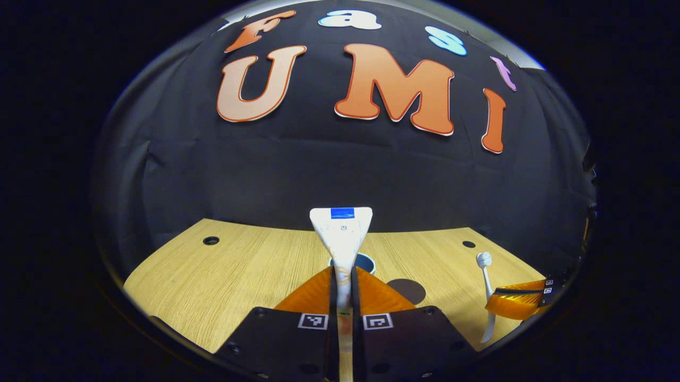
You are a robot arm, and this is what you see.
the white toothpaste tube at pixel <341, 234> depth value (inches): 5
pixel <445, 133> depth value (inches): 17
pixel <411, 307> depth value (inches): 3
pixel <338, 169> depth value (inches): 19
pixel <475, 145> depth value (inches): 17
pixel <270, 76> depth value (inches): 15
